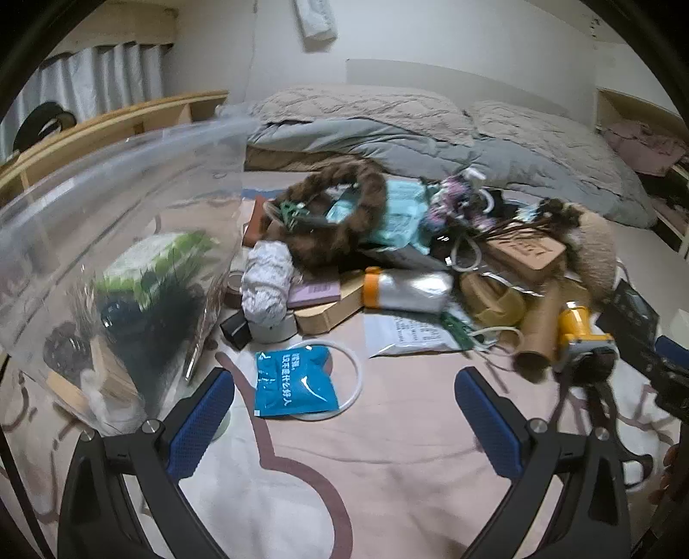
Q: Need the silver pouch's length.
A: 3.0 inches
Q: whats closer to the camera the silver pouch or the blue packet
A: the blue packet
Q: Find the depth of the pink patterned blanket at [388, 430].
A: 6.8 inches
